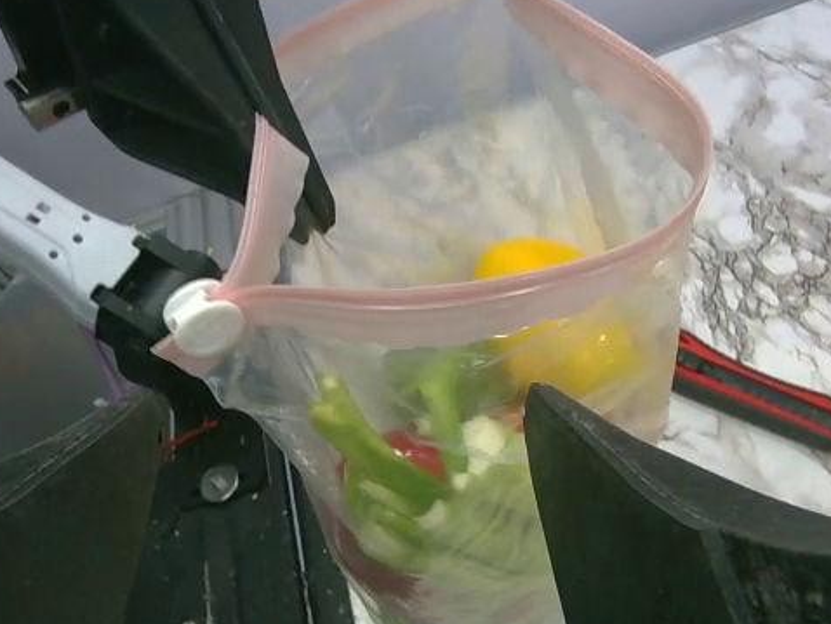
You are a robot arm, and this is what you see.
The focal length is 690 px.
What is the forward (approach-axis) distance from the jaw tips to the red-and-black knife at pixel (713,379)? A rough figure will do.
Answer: Estimated 16 centimeters.
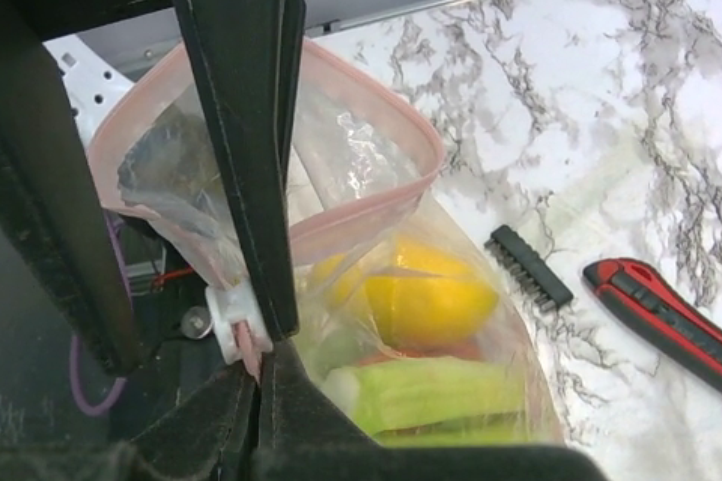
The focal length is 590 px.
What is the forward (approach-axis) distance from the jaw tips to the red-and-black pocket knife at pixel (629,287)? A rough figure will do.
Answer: Estimated 16 centimeters.
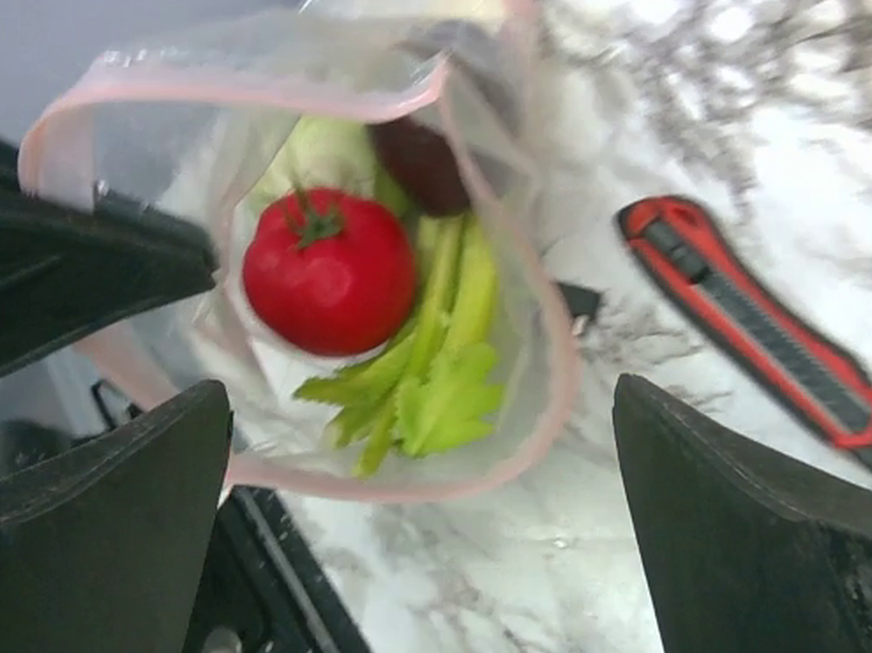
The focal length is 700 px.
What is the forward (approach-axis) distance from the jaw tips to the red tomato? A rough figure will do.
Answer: Estimated 13 centimeters.
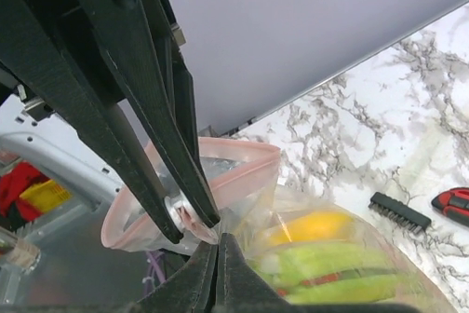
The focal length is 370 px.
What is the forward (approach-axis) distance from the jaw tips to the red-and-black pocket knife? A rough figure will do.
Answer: Estimated 16 centimeters.
